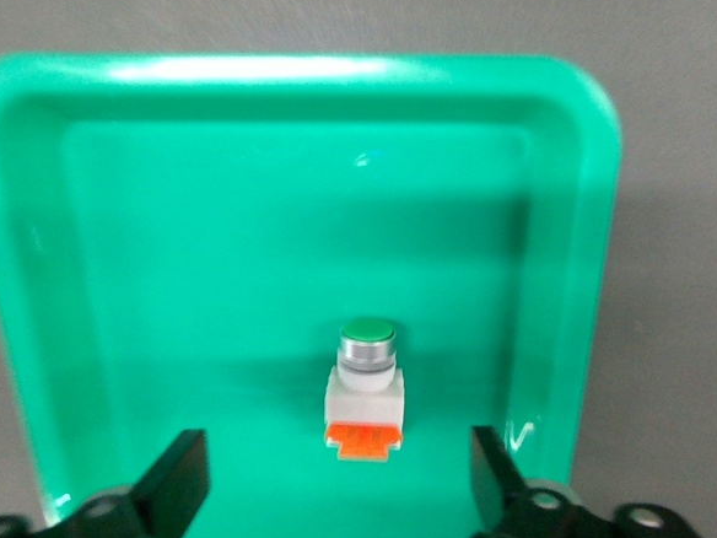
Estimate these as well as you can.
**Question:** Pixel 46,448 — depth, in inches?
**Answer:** 9.3

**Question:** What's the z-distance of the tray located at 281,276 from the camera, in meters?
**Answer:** 0.234

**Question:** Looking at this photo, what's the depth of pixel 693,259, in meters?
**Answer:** 0.221

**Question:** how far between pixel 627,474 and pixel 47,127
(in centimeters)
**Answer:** 33.9

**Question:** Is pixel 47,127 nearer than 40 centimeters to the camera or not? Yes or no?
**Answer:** Yes.

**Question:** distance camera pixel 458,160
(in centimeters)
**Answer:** 21.3

